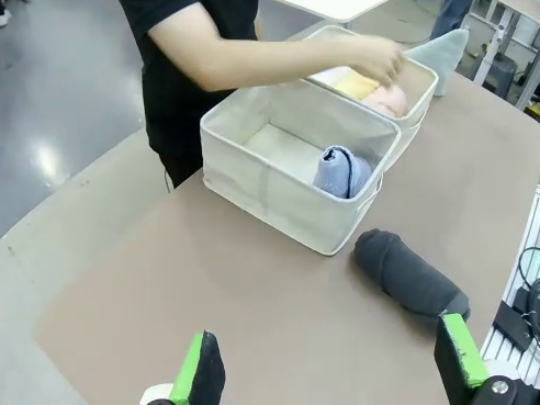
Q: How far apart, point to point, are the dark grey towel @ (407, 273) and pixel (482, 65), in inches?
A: Somewhere around 83.5in.
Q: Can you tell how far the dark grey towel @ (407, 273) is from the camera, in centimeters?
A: Roughly 55.9cm.
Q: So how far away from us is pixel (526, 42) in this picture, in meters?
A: About 2.844m from the camera.
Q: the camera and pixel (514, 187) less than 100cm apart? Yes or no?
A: Yes.
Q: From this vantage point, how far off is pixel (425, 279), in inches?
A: Pixel (425, 279) sits about 21.6in away.
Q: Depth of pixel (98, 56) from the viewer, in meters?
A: Somewhere near 2.505m.
